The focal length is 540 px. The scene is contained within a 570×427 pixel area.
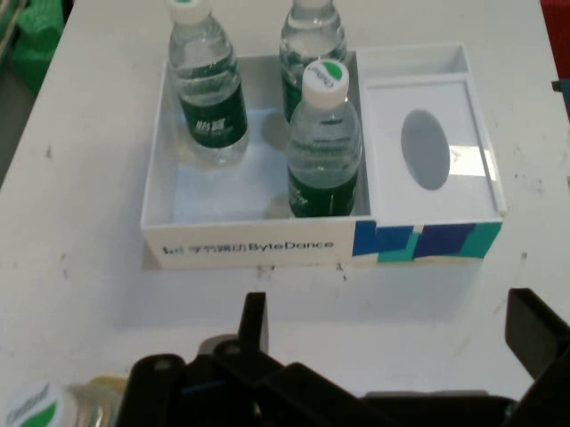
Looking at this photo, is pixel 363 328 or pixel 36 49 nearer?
pixel 363 328

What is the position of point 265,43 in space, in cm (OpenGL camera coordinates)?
(-2.4, 21.2, -67.2)

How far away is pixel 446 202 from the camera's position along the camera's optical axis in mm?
447

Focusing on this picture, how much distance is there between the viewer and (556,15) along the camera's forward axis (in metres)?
0.786

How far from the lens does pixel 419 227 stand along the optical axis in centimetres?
44.2

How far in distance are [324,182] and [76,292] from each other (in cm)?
26.2

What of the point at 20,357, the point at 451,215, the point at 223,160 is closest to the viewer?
the point at 451,215

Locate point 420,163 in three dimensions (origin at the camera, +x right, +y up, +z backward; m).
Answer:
(0.118, 0.044, -0.470)

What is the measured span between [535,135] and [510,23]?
176 millimetres

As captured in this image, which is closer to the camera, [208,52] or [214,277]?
[208,52]

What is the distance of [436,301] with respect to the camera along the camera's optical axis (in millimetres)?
482

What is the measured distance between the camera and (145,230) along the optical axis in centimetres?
45.1

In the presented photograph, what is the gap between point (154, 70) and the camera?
66.1cm

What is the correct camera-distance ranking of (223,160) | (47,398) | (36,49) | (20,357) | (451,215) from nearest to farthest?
(47,398), (451,215), (20,357), (223,160), (36,49)

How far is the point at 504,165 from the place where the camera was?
1.814ft

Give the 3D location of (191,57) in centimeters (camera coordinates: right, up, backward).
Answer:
(-7.8, 13.1, -45.4)

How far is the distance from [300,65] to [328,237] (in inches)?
6.05

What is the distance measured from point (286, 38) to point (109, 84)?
28.2 cm

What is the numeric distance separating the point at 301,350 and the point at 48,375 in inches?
8.69

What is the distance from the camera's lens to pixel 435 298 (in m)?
0.484

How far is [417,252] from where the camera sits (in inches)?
19.13

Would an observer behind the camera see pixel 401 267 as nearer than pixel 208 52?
No

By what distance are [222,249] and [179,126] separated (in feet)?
0.569
